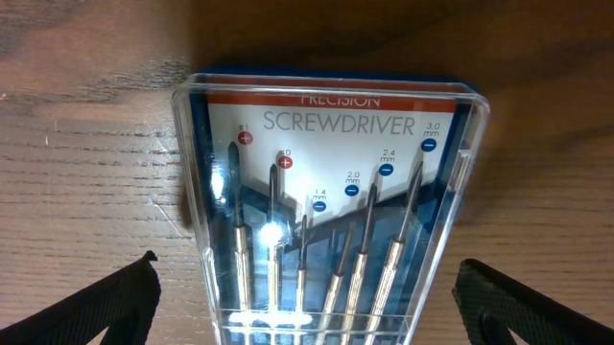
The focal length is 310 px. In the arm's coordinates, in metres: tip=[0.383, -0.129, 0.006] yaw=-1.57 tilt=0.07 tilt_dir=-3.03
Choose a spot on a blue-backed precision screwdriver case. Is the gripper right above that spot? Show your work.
Blue-backed precision screwdriver case: at (326, 193)
Where the gripper would land: (303, 256)
Gap right in the image ≈ 0.007 m
Gap up in the image ≈ 0.025 m
Image right, in the arm's axes = (cos(yaw), sin(yaw)) = (cos(-1.57), sin(-1.57)) = (0.001, -1.000)
Image up, in the arm's axes = (-sin(yaw), cos(yaw)) = (1.000, 0.001)
Move = gap right × image right + gap up × image up = 0.007 × (0.001, -1.000) + 0.025 × (1.000, 0.001) = (0.025, -0.007) m
New position = tip + move = (0.383, -0.129) + (0.025, -0.007) = (0.408, -0.136) m
Length of the move = √(0.025² + (-0.007)²) = 0.026 m
Lined up (within 0.02 m)? 0.026 ≥ 0.02, so no
